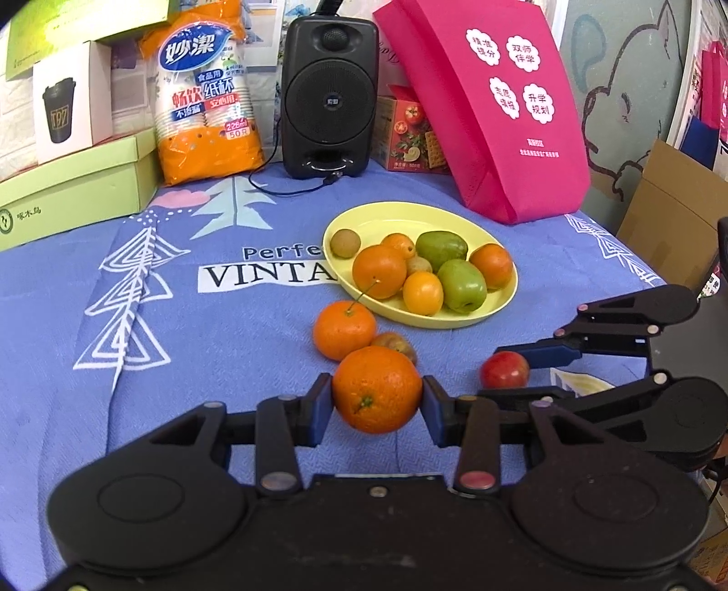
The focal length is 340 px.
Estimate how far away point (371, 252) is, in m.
0.260
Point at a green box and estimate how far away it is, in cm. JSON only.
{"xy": [112, 179], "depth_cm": 28.5}
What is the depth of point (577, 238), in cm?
42.7
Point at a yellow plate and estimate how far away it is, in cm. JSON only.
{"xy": [375, 220], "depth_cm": 36.4}
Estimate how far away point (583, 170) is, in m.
0.500
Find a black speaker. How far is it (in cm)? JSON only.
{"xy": [330, 54], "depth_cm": 34.1}
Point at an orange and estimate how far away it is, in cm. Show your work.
Position in the image: (375, 384)
Opposite edges: (377, 346), (377, 433)
Apparent size = 433 - 346 = 87 px
Real size ≈ 3.7 cm
Depth = focal length * real size / apparent size = 340 * 3.7 / 87 = 14.5 cm
